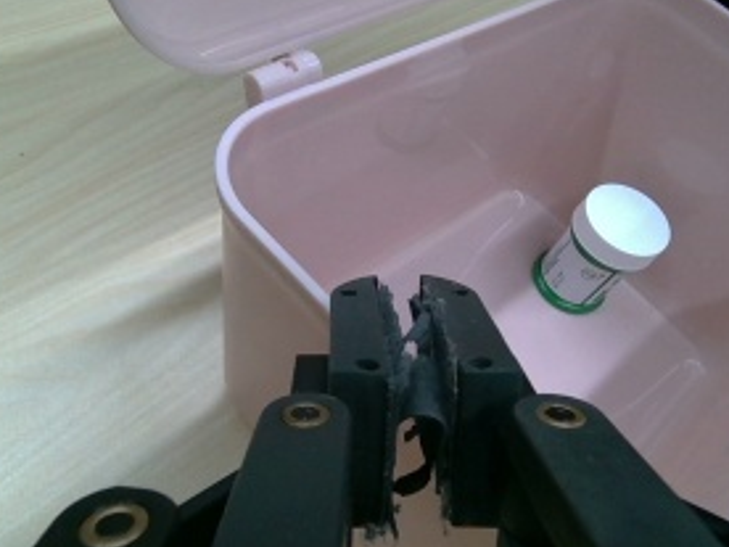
Operator: Would a right-to-left scan of this photo reach the lid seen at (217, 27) before the white round cap seen at (622, 225)?
Robot: No.
Operator: Moving a pointer rightward across the image, is the lid reached after the white round cap seen at (622, 225)?
Robot: No.
